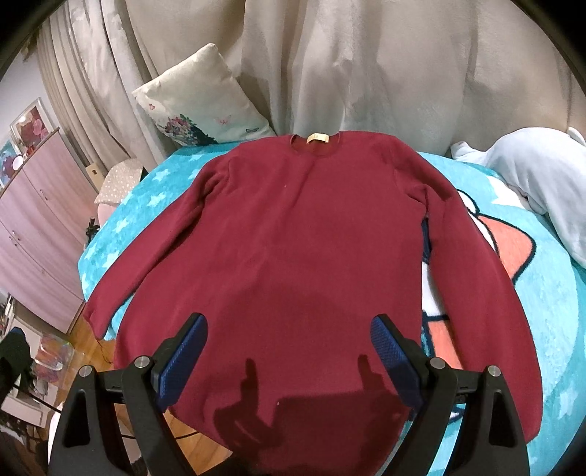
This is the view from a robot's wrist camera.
- Say the depth of the maroon sweater located at column 311, row 249. (in centimetres) No need to be exact. Use a full sentence.
- In camera coordinates, the maroon sweater located at column 311, row 249 has a depth of 25 centimetres.
- In this image, is the point at column 432, row 350 over 11 centimetres away from the camera?
- yes
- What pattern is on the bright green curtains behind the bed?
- The curtains are not bright green; they are a plain beige-grey.
- Out of the point at column 237, row 254 and the point at column 371, row 391, which one is the farther away? Use a full sentence.
- Between the point at column 237, row 254 and the point at column 371, row 391, the object deeper in the scene is the point at column 237, row 254.
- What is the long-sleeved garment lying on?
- It is lying on a bed covered with a patterned light blue sheet.
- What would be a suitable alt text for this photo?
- Two dark gripper arms with blue pads reach toward a maroon long-sleeved top spread out on a bed.
